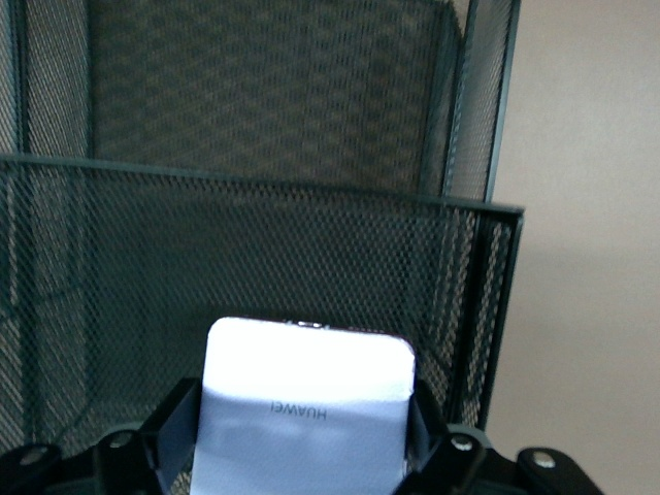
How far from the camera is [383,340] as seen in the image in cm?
14.4

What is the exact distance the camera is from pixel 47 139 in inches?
9.41

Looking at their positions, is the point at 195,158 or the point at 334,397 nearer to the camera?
the point at 334,397

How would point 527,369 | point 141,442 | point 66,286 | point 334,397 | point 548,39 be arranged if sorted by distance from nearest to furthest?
point 141,442
point 334,397
point 66,286
point 548,39
point 527,369

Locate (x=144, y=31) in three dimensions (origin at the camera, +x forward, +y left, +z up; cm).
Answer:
(26.9, 12.8, 14.8)

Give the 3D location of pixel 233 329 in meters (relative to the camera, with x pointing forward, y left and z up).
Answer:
(0.149, 0.037, -0.030)

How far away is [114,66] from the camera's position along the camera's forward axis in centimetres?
27.2

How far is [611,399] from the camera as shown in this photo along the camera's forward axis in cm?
33.3

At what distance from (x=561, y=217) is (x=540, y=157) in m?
0.049

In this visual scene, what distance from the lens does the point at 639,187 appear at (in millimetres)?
304

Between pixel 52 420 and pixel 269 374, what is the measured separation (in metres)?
0.210

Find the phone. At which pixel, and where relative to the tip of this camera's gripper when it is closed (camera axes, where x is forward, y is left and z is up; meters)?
[304,407], offset (-0.019, -0.001, 0.002)

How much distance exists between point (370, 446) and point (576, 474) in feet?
0.219

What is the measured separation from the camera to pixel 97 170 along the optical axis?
0.155 meters

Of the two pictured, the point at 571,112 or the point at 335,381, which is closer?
the point at 335,381

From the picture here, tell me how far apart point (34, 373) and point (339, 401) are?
207 mm

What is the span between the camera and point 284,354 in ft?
0.482

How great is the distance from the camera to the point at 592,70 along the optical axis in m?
0.288
